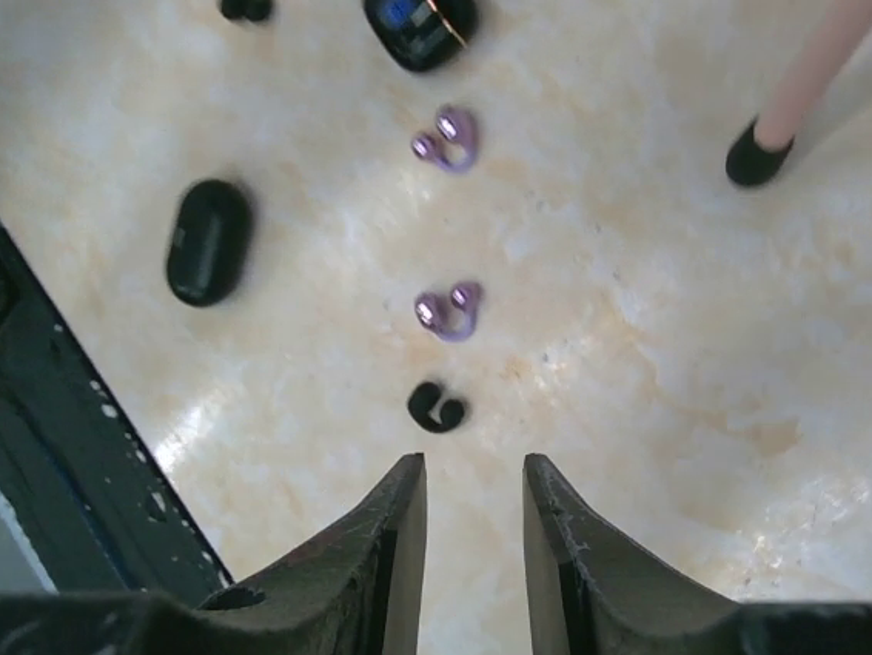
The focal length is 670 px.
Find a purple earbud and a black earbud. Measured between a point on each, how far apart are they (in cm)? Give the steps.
Purple earbud: at (453, 122), depth: about 29.2 cm
Black earbud: at (427, 393), depth: about 31.2 cm
Offset across the image: about 12.0 cm
Depth offset = 31.2 - 29.2 = 2.0 cm
Total distance = sqrt(offset across the image^2 + depth offset^2) = sqrt(12.0^2 + 2.0^2) = 12.2 cm
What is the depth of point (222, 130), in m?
0.351
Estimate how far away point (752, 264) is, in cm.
26.5
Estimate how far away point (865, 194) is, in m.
0.249
